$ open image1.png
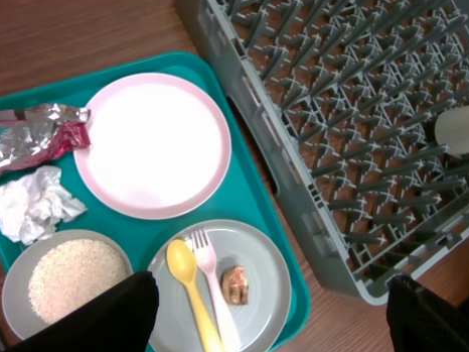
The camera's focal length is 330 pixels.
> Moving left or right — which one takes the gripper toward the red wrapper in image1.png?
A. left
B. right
A.
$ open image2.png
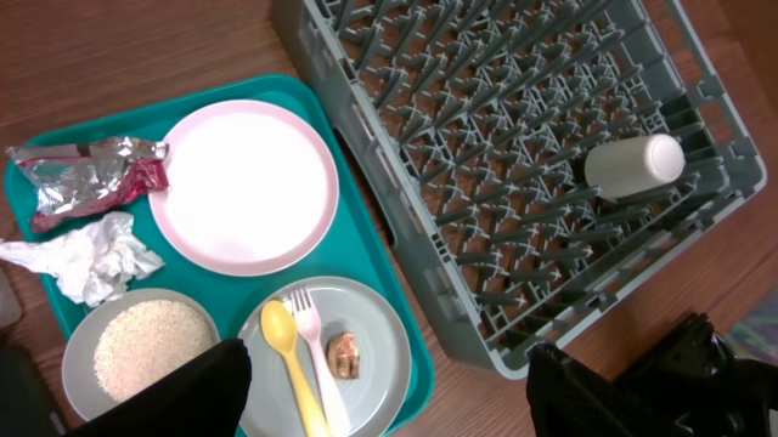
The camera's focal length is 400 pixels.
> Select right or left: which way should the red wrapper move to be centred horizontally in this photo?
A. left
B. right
B.
